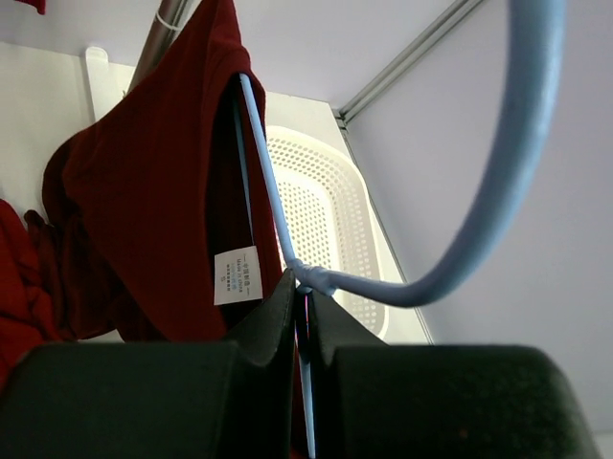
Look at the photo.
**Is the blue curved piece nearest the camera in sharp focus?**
No, the part nearest the camera is blurry.

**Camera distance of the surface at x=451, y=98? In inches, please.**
29.4 inches

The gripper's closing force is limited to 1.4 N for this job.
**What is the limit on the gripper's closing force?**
1.4 N

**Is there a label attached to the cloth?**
Yes, a small white label with printing is on it.

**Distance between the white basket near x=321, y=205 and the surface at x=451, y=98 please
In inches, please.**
13.5 inches

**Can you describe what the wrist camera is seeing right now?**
Dark red fabric hangs on a light blue hanger-like piece, with a metal pole behind it at the upper left. A pale perforated basket sits in the background near plain light walls. Black gripper fingers show at the bottom of the view.

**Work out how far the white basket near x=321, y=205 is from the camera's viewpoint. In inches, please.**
28.2 inches

